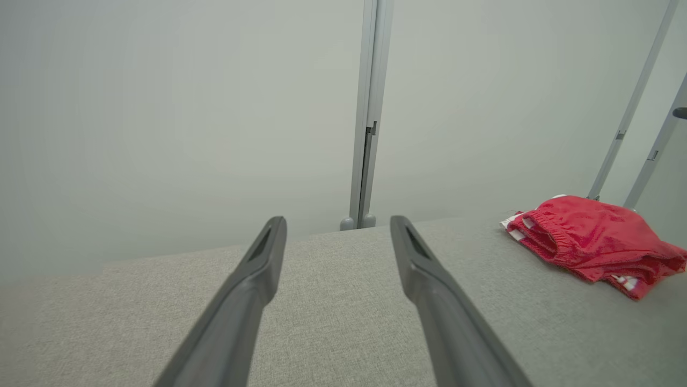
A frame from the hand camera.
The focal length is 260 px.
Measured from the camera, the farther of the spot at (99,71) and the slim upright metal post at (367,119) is the slim upright metal post at (367,119).
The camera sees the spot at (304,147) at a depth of 62.9 centimeters.
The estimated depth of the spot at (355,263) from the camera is 35.0 centimeters.
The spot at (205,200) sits 60.1 centimeters from the camera.
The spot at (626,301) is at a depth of 30.5 centimeters.
